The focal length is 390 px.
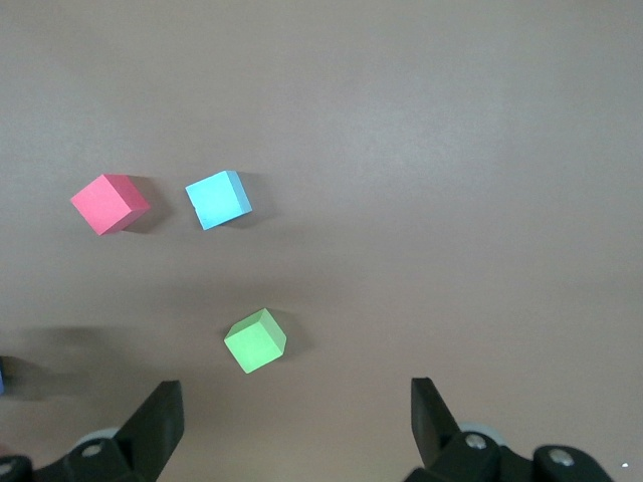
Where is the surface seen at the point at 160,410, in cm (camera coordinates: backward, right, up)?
(-12.8, -5.4, -5.6)

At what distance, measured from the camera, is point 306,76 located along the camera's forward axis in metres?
0.534

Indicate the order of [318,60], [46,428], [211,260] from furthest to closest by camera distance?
1. [46,428]
2. [211,260]
3. [318,60]

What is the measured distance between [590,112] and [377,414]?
0.539 m

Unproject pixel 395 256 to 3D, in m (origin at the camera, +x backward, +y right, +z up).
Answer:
(-0.571, 0.105, -0.020)

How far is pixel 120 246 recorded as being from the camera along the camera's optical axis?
0.577 meters

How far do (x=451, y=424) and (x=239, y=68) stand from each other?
1.756 feet

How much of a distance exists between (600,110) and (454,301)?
33.2cm

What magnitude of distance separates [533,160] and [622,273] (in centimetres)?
21.8

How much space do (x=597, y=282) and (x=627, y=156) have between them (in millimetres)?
185

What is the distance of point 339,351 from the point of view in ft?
1.959

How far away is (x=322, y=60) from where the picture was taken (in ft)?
1.741

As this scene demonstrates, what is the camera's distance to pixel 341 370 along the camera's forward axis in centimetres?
60.2

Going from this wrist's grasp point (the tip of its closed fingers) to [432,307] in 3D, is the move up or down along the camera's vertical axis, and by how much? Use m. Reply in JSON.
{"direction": "down", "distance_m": 0.038}

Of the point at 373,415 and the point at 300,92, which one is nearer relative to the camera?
the point at 300,92

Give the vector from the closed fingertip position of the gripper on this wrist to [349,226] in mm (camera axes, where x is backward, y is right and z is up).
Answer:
(-402, 47, 83)

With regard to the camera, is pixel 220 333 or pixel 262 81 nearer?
pixel 262 81

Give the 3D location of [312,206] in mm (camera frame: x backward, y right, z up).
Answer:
(-562, -16, 52)

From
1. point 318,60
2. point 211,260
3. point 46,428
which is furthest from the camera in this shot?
point 46,428

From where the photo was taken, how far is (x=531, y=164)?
546 mm

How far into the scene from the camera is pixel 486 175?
55.0 centimetres

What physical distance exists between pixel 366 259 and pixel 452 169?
17.8 cm

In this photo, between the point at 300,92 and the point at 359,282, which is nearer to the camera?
the point at 300,92

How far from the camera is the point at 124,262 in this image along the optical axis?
0.581m

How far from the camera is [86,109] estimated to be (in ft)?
1.794

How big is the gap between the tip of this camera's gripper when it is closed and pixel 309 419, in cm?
50.4

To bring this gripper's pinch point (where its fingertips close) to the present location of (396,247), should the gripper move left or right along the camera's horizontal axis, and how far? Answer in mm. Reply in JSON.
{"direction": "right", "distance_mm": 117}
